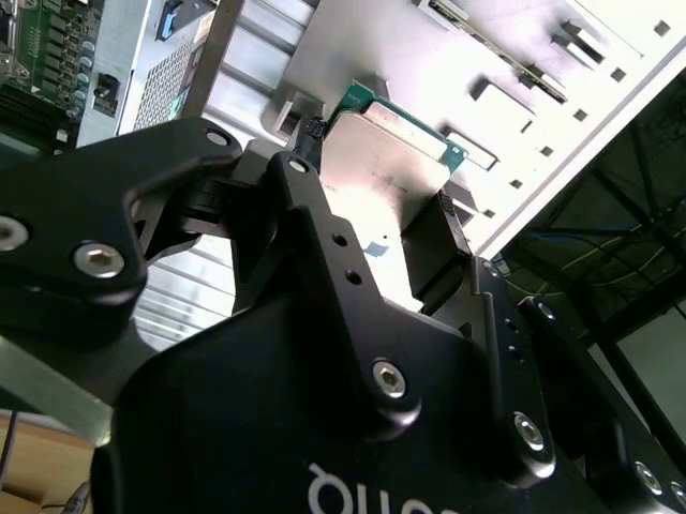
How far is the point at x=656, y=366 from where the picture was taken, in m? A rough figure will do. 1.2 metres
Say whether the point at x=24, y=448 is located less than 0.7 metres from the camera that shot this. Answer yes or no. no
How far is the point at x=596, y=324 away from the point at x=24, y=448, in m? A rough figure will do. 1.7 metres
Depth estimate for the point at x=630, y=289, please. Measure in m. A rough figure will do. 1.6 metres
